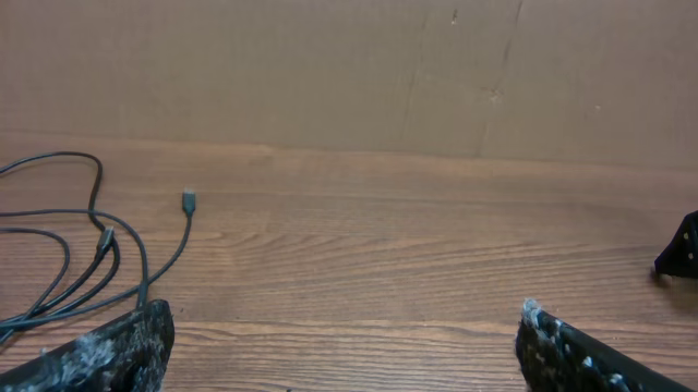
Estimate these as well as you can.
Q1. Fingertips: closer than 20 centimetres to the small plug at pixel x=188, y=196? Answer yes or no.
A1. no

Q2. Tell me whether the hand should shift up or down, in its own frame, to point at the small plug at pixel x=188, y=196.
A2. down

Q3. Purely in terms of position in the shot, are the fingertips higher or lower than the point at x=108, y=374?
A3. higher

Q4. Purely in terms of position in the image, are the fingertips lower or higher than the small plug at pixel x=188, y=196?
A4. lower

